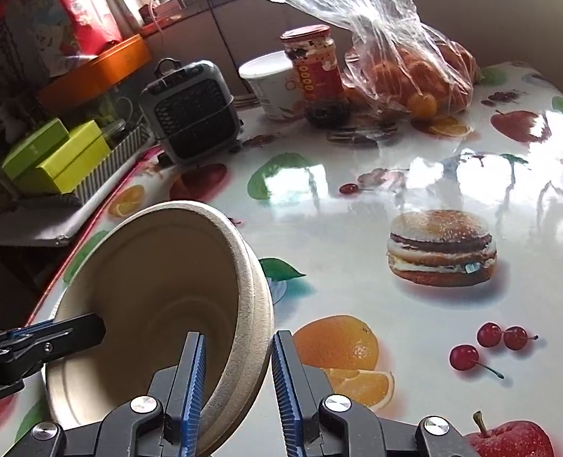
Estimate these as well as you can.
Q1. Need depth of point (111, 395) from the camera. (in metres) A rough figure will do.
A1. 0.15 metres.

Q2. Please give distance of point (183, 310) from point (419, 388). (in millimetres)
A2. 152 millimetres.

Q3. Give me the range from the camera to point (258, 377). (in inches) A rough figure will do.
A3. 4 inches.

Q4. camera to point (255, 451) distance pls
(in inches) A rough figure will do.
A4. 7 inches.

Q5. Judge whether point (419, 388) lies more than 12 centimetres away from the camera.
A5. Yep.

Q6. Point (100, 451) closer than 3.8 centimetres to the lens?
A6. Nope.

